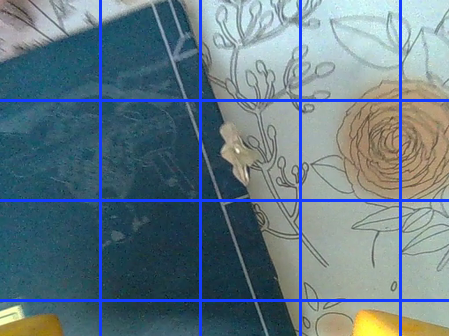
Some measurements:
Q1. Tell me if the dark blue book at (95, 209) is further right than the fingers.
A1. no

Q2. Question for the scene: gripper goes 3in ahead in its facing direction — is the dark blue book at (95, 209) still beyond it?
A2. no

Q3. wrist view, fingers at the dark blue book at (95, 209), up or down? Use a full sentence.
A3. The gripper, to aim squarely at the dark blue book at (95, 209), must move in the image up.

